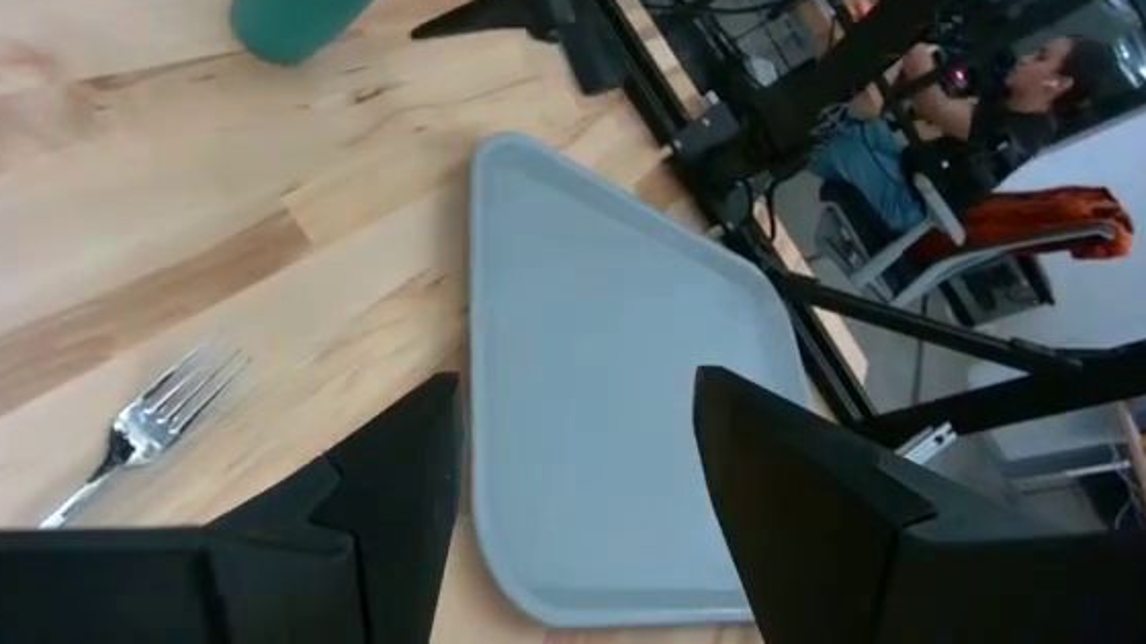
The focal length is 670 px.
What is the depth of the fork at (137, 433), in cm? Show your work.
True size ≈ 2.5 cm
Edges: (120, 413), (157, 457)
Size in the image = √((157 - 120)² + (457 - 413)²) = 57 px
Depth = focal length × true size / size in the image = 670 × 2.5 / 57 = 29.4 cm
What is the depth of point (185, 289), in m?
0.330
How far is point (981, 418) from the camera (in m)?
0.719
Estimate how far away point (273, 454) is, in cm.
32.7
